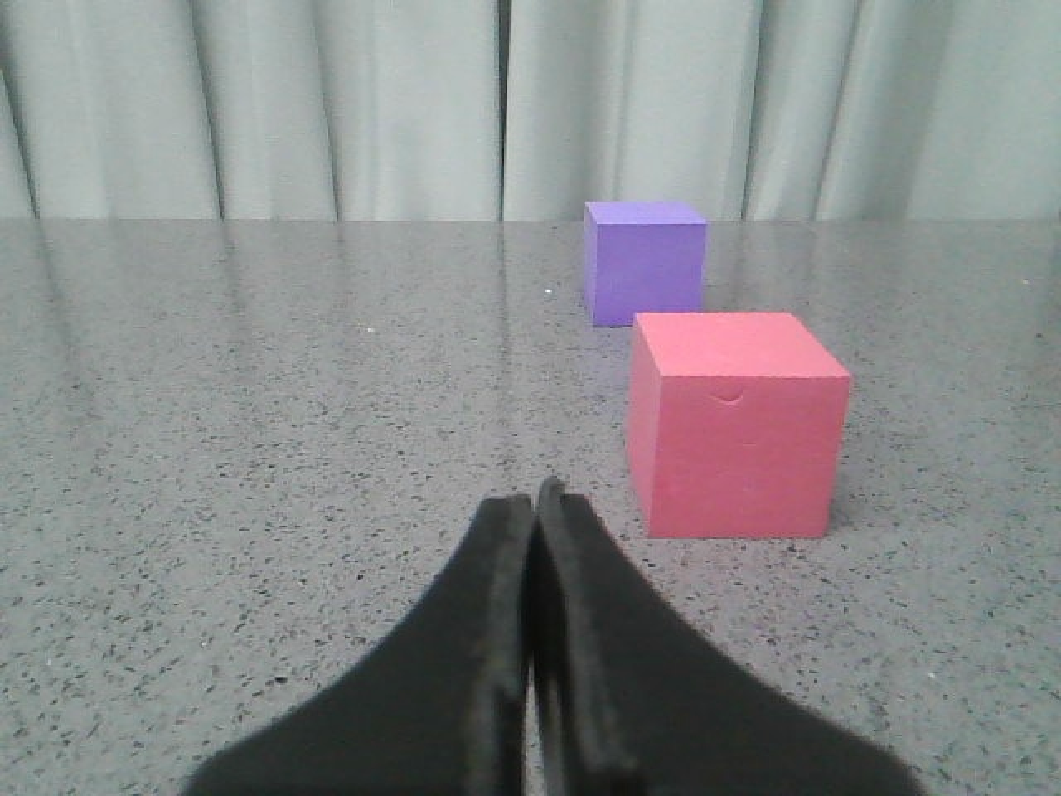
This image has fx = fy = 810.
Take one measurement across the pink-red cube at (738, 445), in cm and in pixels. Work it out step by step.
Actual size ~ 8.1 cm
Edge pixels: (738, 314), (738, 536)
Size in pixels = 536 - 314 = 222 px
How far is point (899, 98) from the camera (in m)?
0.68
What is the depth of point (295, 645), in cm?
22.8
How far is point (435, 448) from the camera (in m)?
0.33
